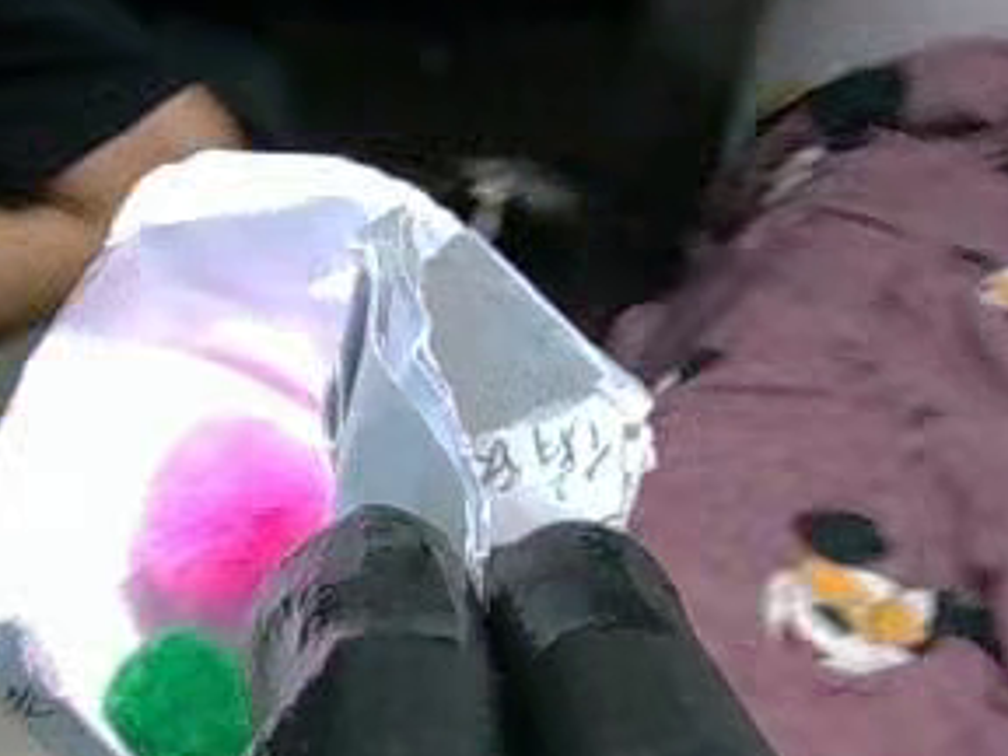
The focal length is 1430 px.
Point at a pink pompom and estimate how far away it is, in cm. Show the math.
Location: (243, 491)
Opposite edges: (152, 606), (291, 439)
Size in the image = √((291 − 152)² + (606 − 439)²) = 217 px
True size ≈ 2.0 cm
Distance = focal length × true size ÷ size in the image = 1430 × 2.0 ÷ 217 = 13.2 cm
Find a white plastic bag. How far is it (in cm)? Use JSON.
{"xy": [299, 292], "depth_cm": 13.7}
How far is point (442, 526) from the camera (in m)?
0.119
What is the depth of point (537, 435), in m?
0.135
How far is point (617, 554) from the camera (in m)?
0.099
